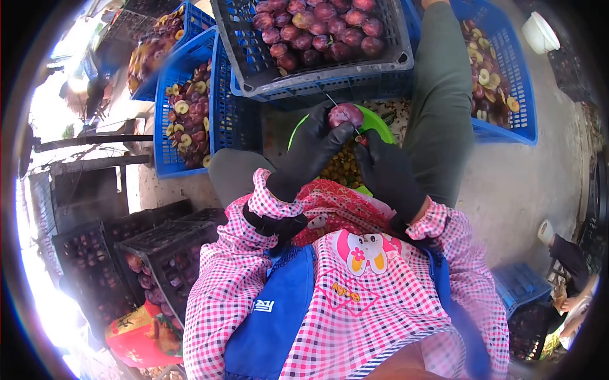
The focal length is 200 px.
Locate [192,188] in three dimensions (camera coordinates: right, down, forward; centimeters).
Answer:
(-66.1, -3.8, 92.3)

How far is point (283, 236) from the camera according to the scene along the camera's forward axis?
1.182 feet

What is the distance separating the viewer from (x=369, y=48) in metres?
0.364

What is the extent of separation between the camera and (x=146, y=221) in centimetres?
66.2

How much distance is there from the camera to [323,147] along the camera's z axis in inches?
9.90

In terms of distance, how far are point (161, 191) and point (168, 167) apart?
22.67 inches

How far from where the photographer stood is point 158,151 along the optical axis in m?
0.592

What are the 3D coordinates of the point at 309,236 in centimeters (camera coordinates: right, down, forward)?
(-0.7, 8.5, 39.3)

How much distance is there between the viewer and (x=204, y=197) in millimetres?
918

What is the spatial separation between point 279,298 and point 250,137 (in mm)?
651

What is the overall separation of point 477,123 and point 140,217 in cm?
135.2

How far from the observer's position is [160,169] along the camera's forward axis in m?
0.604

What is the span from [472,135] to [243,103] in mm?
764

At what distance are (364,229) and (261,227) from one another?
0.595 ft

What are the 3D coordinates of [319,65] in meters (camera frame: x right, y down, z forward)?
(0.015, -0.346, 0.434)

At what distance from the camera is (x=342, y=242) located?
28.2 centimetres

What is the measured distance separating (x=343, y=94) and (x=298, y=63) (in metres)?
0.181

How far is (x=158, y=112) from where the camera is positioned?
0.566 metres
